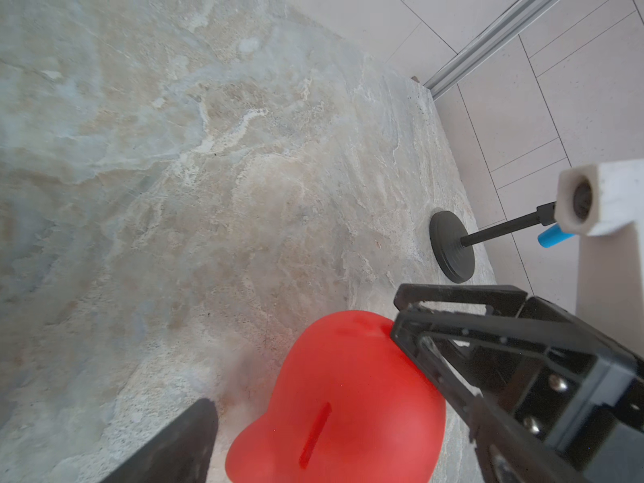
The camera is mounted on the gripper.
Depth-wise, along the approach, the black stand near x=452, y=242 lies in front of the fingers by 316 millimeters.
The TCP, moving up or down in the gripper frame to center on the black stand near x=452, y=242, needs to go 89 millimeters down.
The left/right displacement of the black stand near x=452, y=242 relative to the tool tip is 163 millimeters right.
